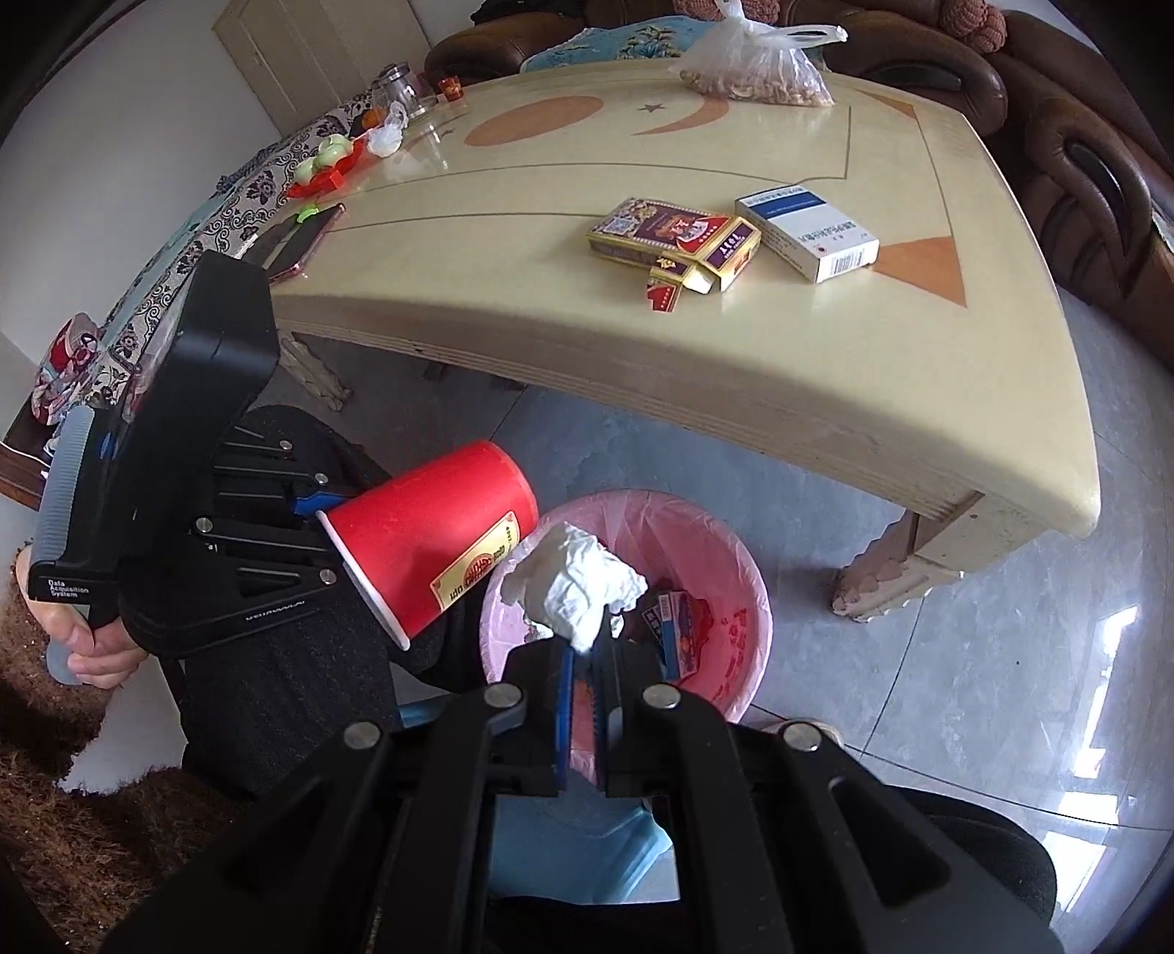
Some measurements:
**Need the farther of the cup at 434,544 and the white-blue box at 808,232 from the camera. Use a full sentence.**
Of the cup at 434,544 and the white-blue box at 808,232, the camera is farther from the white-blue box.

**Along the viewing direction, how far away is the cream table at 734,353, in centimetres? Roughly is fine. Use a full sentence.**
The camera sees the cream table at 734,353 at a depth of 23 cm.

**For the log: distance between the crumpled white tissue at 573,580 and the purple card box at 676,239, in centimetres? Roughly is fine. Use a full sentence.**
The crumpled white tissue at 573,580 and the purple card box at 676,239 are 23 cm apart.

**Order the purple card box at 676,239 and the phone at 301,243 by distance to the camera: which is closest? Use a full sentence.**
From the camera's viewpoint, the closer of the purple card box at 676,239 and the phone at 301,243 is the purple card box.

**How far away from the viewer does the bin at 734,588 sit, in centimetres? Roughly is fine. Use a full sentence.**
In camera coordinates, the bin at 734,588 has a depth of 38 cm.

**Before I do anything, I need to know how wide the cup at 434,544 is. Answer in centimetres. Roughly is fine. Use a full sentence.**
The physical width of the cup at 434,544 comes out to 6 cm.

